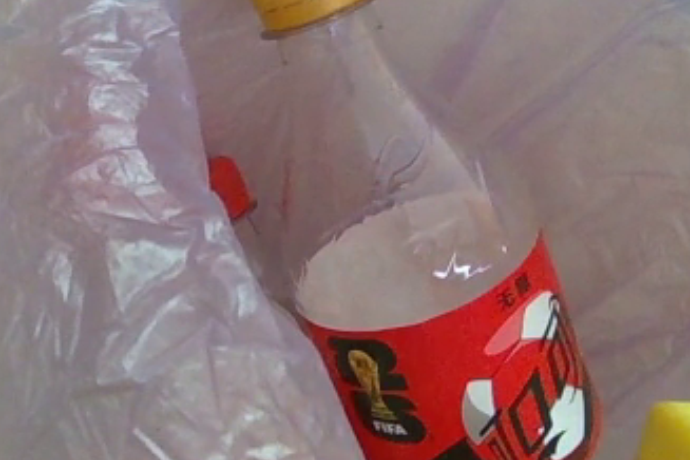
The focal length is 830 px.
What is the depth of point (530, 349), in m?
0.207
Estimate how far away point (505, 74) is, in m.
0.261
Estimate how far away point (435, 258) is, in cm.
20.6
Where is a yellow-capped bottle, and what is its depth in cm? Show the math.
Location: (418, 258)
Edge pixels: (291, 281), (515, 177)
Apparent span = √((515 - 291)² + (281 - 177)²) = 247 px
Physical span ≈ 6.7 cm
Depth = focal length × physical span / apparent span = 830 × 6.7 / 247 = 22.5 cm
